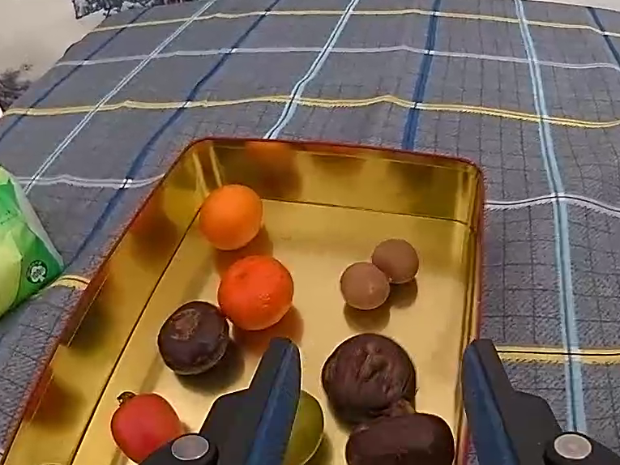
farther target (the green fruit at (310, 422), the orange at (256, 290)): the orange
the orange at (256, 290) est. width: 3.7 cm
camera range to the dark brown round fruit at (369, 374): 20.5 cm
the orange at (256, 290)–the green fruit at (310, 422) distance: 7.1 cm
